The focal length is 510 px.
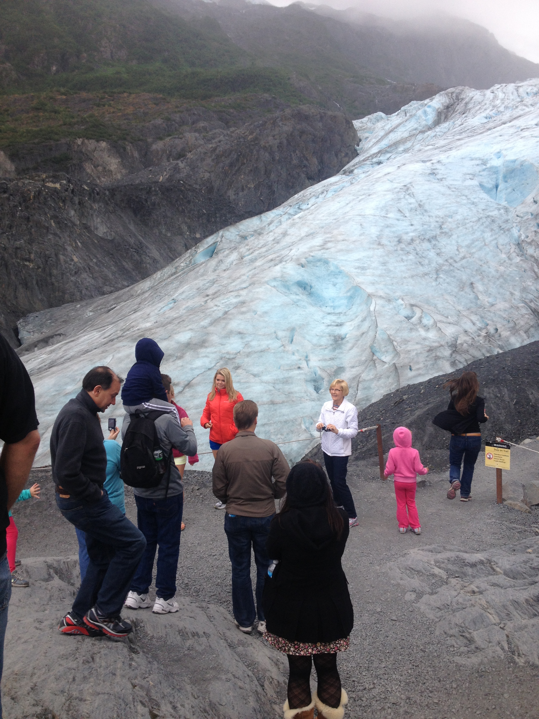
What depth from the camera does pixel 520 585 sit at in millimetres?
3402

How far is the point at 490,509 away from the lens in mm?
5070

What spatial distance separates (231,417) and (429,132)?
16.2 metres

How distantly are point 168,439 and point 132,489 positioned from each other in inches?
136

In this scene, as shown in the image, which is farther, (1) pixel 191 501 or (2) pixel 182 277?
(2) pixel 182 277

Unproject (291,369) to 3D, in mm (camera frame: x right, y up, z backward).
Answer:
(339, -159, -7867)

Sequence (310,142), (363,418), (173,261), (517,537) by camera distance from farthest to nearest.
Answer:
(310,142) → (173,261) → (363,418) → (517,537)

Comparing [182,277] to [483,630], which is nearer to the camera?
[483,630]

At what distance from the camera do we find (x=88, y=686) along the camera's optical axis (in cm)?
211

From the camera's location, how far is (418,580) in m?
3.63

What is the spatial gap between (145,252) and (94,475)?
63.2 feet

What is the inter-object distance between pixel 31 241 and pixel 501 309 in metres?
15.4

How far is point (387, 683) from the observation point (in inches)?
110

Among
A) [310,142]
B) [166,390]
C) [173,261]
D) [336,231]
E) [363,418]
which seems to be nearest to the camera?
[166,390]

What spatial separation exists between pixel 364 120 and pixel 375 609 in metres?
32.4

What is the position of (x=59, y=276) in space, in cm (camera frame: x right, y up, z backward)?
(-734, 291, -1777)

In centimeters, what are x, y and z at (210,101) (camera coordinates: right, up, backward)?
(-378, 1645, -3244)

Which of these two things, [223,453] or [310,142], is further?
[310,142]

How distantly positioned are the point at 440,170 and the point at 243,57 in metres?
48.6

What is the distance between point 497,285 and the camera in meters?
10.1

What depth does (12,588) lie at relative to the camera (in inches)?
117

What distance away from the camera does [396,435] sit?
463 cm

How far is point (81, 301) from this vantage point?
56.4ft
